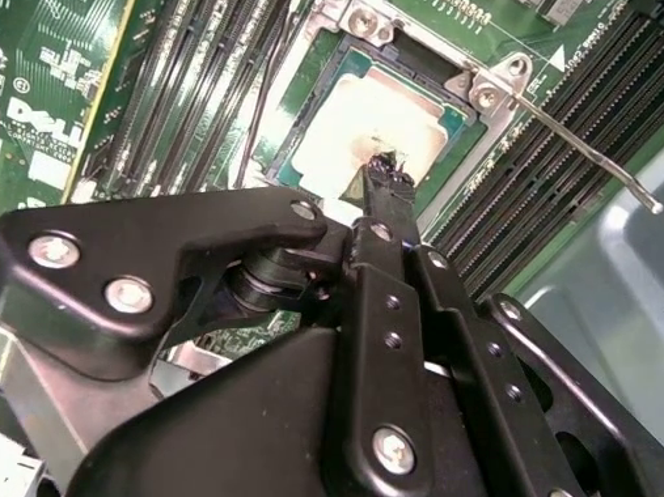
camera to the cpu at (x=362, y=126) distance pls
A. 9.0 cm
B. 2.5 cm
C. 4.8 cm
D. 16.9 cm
D
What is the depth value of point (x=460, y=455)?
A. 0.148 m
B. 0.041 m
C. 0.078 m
C
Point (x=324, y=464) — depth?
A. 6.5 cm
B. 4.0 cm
A
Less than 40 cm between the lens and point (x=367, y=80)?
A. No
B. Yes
B
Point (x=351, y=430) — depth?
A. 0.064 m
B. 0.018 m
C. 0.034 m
A
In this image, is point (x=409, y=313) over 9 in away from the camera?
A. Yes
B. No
B
